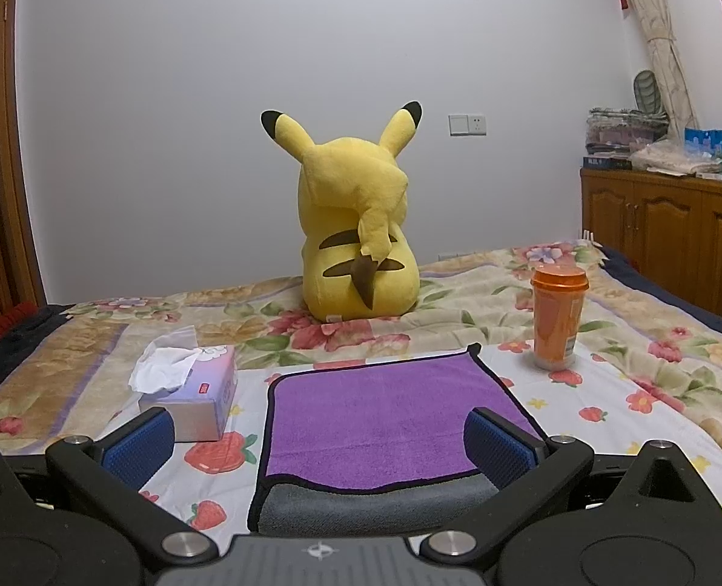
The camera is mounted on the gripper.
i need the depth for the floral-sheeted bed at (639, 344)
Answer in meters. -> 0.662
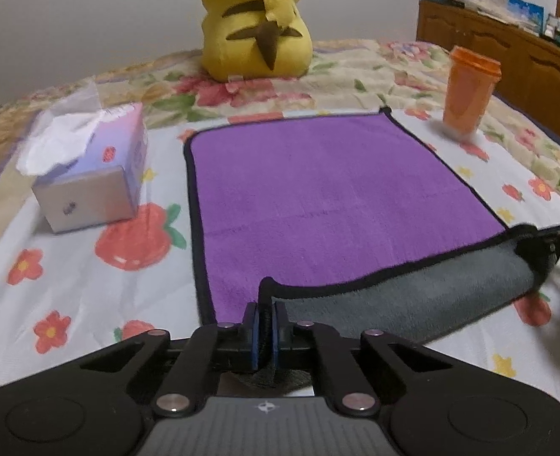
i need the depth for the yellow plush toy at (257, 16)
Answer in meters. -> 0.503
